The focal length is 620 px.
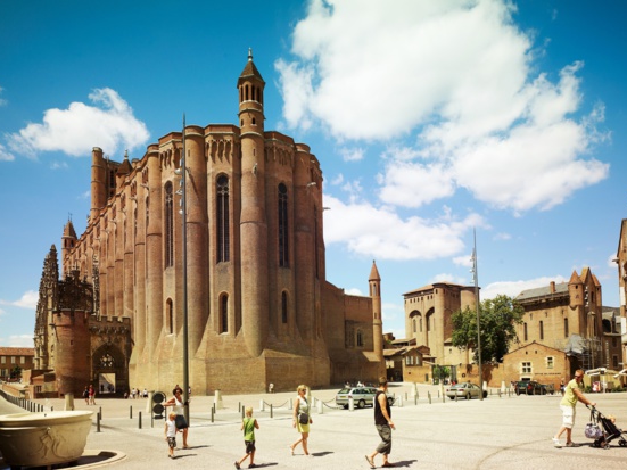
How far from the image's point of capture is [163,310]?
53081 mm

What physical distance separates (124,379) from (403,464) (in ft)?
168

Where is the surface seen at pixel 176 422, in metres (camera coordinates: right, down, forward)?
(-3.19, 4.38, 14.54)

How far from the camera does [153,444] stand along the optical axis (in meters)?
16.9

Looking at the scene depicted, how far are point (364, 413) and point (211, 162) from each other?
31418 mm

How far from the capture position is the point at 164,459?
13.8 meters

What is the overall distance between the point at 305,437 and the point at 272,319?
38662 millimetres

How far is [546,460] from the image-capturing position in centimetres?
1179

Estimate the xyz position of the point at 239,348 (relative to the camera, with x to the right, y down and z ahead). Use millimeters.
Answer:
(-5915, 9099, 49755)

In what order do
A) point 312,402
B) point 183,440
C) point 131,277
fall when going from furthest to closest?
point 131,277 → point 312,402 → point 183,440

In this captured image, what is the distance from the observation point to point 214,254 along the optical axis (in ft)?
169

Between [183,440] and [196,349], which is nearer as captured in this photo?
[183,440]

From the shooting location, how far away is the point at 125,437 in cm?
1895

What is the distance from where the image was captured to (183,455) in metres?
14.2

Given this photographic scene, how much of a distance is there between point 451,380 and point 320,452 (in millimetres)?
46685

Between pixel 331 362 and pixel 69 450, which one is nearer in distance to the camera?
pixel 69 450

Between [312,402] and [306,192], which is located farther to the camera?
[306,192]

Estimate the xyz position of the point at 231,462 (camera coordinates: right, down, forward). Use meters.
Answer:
(-1.72, 4.77, 13.04)

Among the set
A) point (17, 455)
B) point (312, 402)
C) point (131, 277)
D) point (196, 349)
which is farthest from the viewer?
point (131, 277)

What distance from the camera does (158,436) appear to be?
19.1 meters

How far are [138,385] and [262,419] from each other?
33600 mm

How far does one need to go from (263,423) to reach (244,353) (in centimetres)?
2735

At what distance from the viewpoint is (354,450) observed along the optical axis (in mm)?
14420
